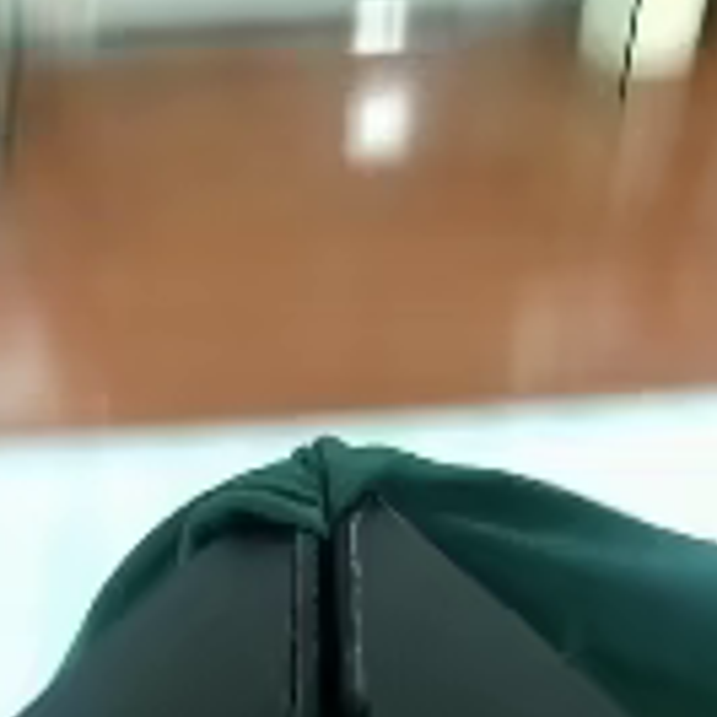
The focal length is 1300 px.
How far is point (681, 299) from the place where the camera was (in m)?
1.115

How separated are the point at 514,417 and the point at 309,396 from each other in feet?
0.527

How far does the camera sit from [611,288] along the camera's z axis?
3.711 feet

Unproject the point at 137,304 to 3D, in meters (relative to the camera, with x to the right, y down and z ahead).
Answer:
(-0.192, -0.047, 1.124)

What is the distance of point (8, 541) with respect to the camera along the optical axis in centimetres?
90.3

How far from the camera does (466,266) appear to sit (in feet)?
3.811

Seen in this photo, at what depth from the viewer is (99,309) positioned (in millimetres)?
1116

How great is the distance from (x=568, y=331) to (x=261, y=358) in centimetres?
25.6

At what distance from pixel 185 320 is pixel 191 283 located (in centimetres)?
5.7

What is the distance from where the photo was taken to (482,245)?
1.193m

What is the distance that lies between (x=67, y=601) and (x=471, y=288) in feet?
1.504

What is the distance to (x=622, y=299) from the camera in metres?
1.117

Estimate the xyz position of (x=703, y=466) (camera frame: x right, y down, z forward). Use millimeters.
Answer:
(251, 79, 950)

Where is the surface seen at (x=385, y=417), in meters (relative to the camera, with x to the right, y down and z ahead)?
(0.021, 0.046, 1.001)

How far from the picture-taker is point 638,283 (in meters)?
1.136

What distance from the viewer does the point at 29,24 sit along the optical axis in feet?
5.296

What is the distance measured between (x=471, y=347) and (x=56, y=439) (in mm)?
340

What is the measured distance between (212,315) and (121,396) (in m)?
0.125
